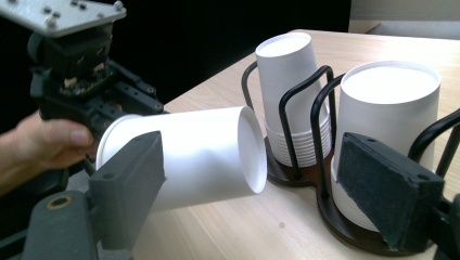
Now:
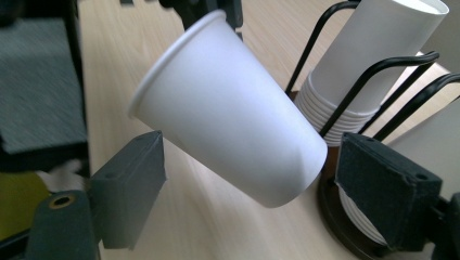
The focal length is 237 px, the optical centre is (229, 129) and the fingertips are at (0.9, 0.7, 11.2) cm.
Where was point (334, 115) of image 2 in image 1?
[288, 141]
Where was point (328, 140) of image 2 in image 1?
[300, 161]
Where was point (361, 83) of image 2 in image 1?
[283, 113]
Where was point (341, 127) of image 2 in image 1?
[300, 148]
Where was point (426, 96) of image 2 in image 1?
[318, 105]
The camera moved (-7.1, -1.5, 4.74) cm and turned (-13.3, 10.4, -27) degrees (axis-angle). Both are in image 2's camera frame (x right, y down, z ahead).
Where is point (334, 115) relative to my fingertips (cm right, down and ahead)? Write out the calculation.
Same point in image 1: (288, 141)
Lens distortion: small
Without the rotation = (288, 141) rotated by (13.3, -10.4, 27) degrees = (246, 103)
Disparity in x = 246 - 334 = -88 px
Pixels from centre = 246 - 229 = 17 px
Depth = (focal length * move right - pixels from centre * move ahead) / disparity = (237 * (-7.1) - 17 * 4.74) / (-88) = (-1682.7 - 80.58) / (-88) = -1763.28 / (-88) = 20.0 cm
Right of the camera = (x - centre x) * depth / focal length = (334 - 229) * 20.0 / 237 = 8.9 cm
Down from the camera = (y - centre y) * depth / focal length = (115 - 129) * 20.0 / 237 = -1.2 cm
Offset = (right, down, depth) - fingertips = (8.9, -1.2, 20.0) - (0.9, 0.7, 11.2) = (8.0, -1.9, 8.8) cm
Between the fingers? no
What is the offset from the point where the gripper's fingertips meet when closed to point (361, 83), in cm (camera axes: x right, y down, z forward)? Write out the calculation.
Same point in image 1: (283, 113)
Lens distortion: small
Without the rotation = (283, 113) rotated by (13.3, -10.4, 27) degrees = (256, 76)
Disparity in x = 256 - 361 = -105 px
Pixels from centre = 256 - 229 = 27 px
Depth = (focal length * move right - pixels from centre * move ahead) / disparity = (237 * (-7.1) - 27 * 4.74) / (-105) = (-1682.7 - 127.98) / (-105) = -1810.68 / (-105) = 17.2 cm
Right of the camera = (x - centre x) * depth / focal length = (361 - 229) * 17.2 / 237 = 9.6 cm
Down from the camera = (y - centre y) * depth / focal length = (83 - 129) * 17.2 / 237 = -3.3 cm
Offset = (right, down, depth) - fingertips = (9.6, -3.3, 17.2) - (0.9, 0.7, 11.2) = (8.7, -4.0, 6.0) cm
Between the fingers? no
